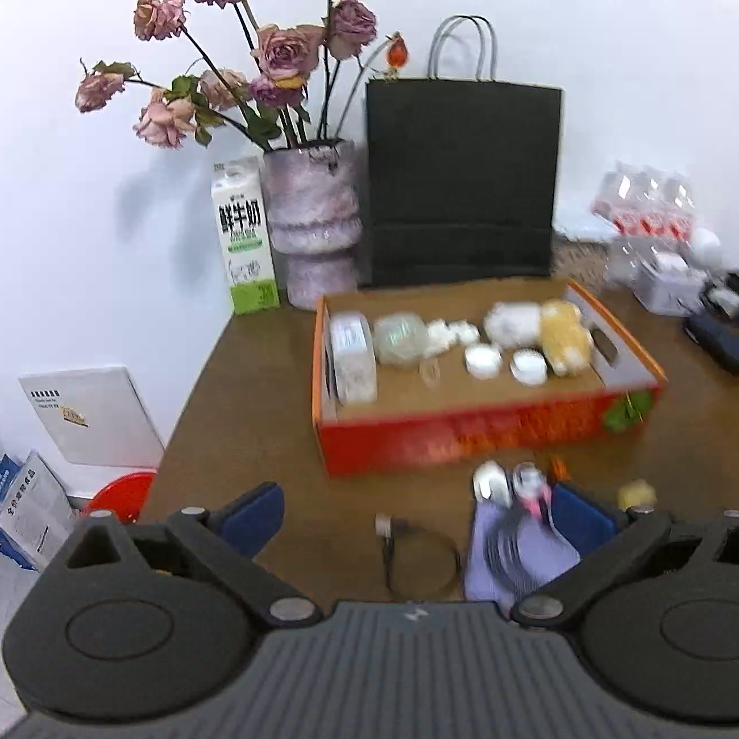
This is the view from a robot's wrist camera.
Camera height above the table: 29.3 cm.
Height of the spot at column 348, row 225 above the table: 12.4 cm.
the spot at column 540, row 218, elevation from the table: 13.6 cm.
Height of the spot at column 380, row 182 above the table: 18.3 cm.
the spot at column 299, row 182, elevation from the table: 19.4 cm.
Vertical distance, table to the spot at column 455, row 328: 1.9 cm.
